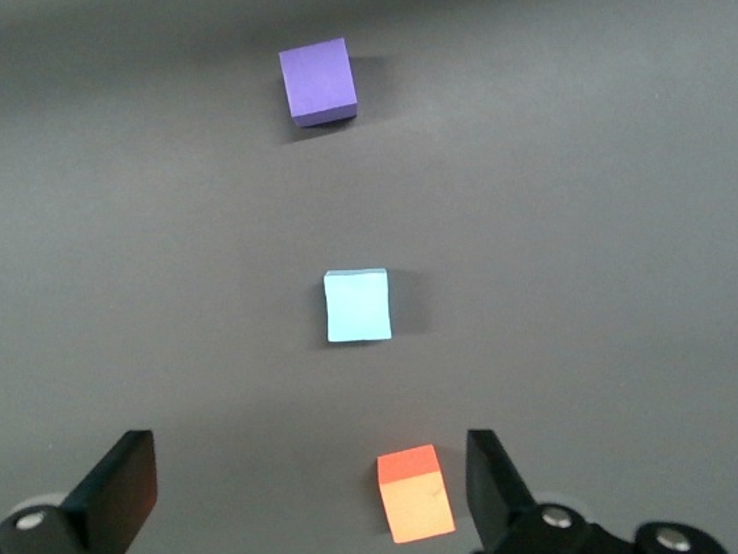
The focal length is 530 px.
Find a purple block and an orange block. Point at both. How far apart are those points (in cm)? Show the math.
Purple block: pixel (317, 81), depth ≈ 48.3 cm
Orange block: pixel (417, 492), depth ≈ 50.7 cm
Offset in the image plane ≈ 39.8 cm
Depth offset = 50.7 - 48.3 = 2.4 cm
Distance = √(offset in the image plane² + depth offset²) = √(39.8² + 2.4²) = 39.9 cm
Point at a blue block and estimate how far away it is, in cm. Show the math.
Location: (357, 305)
Opposite edges: (355, 270), (359, 341)
Size in the image = √((359 - 355)² + (341 - 270)²) = 71 px
Real size ≈ 6.8 cm
Depth = focal length × real size / size in the image = 530 × 6.8 / 71 = 50.8 cm
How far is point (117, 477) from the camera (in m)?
0.128
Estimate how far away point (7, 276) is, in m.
0.568
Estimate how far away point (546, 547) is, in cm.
9.6
